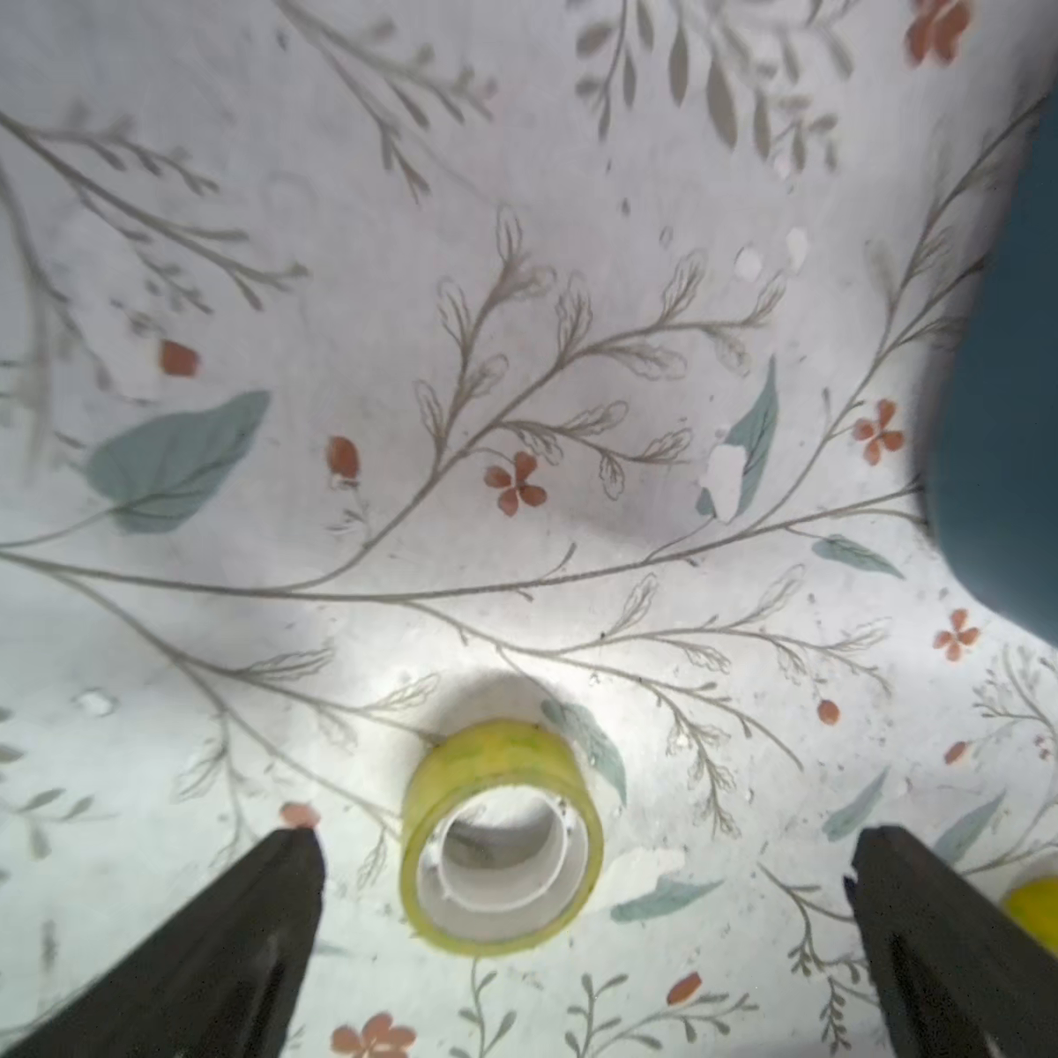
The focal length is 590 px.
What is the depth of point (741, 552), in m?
0.141
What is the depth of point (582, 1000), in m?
0.157
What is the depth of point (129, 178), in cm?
9.3
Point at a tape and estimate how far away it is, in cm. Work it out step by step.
Pixel: (500, 817)
Edges: (501, 721), (501, 954)
Apparent span = 954 - 721 = 233 px
Physical span ≈ 5.0 cm
Distance = focal length * physical span / apparent span = 590 * 5.0 / 233 = 12.7 cm
